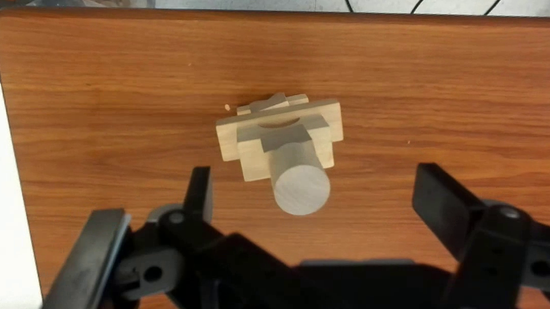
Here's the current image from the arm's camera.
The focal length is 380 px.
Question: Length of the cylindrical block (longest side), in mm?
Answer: approx. 40 millimetres

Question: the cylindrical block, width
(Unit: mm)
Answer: approx. 27 millimetres

